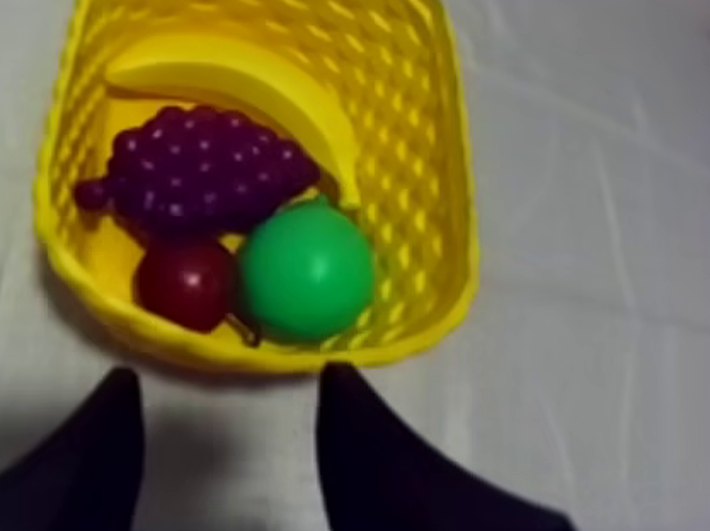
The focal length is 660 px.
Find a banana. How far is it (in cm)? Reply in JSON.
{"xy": [247, 85], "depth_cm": 36.1}
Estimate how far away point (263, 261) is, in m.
0.299
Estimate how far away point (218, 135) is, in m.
0.312
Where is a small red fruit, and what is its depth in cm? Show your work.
Location: (186, 281)
Edges: (137, 275), (231, 289)
Apparent size = √((231 - 137)² + (289 - 275)²) = 95 px
Real size ≈ 4.3 cm
Distance = focal length × real size / apparent size = 660 × 4.3 / 95 = 29.9 cm
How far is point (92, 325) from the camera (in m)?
0.309
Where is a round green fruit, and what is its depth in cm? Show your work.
Location: (307, 269)
Edges: (252, 317), (363, 233)
Apparent size = √((363 - 252)² + (317 - 233)²) = 139 px
Real size ≈ 6.5 cm
Distance = focal length × real size / apparent size = 660 × 6.5 / 139 = 30.9 cm
